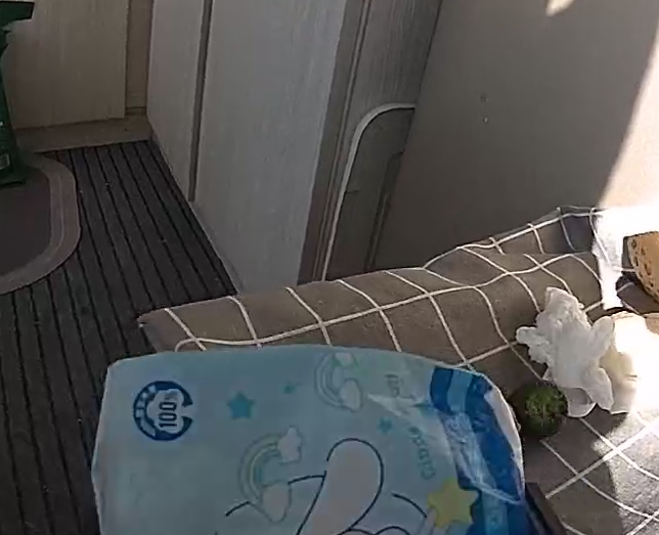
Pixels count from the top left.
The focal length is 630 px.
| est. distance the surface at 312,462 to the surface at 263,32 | 75.8 cm. |
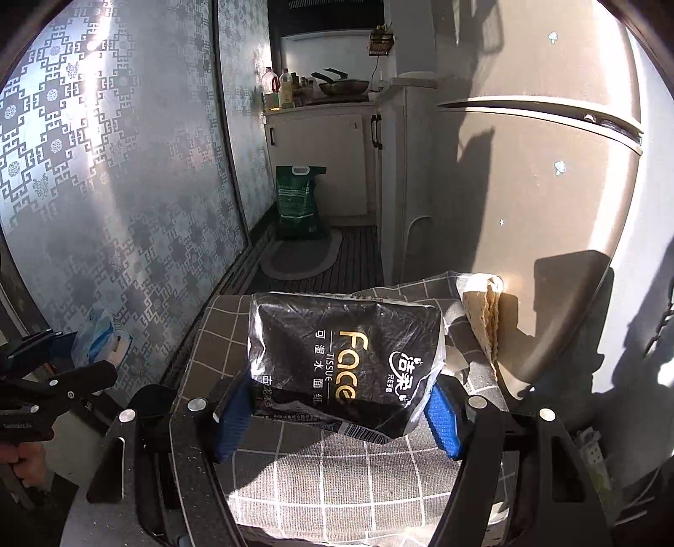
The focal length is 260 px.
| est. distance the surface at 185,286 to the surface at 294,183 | 86.8 cm. |
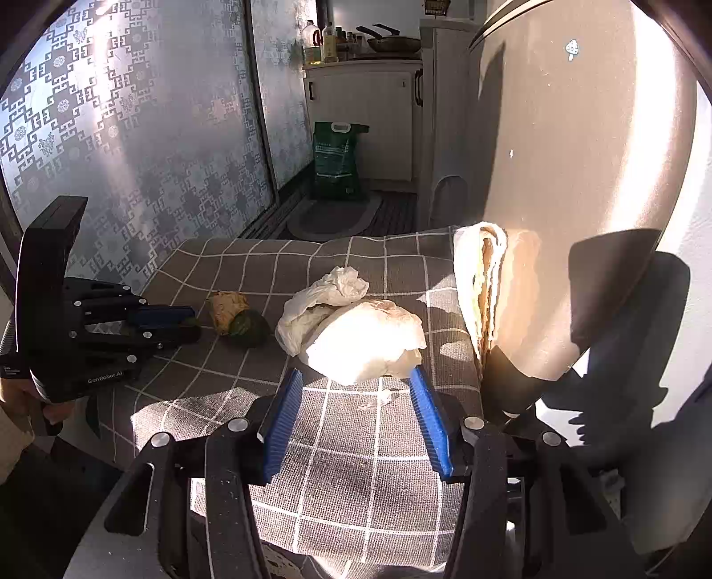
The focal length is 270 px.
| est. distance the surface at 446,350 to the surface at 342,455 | 8.8 cm. |
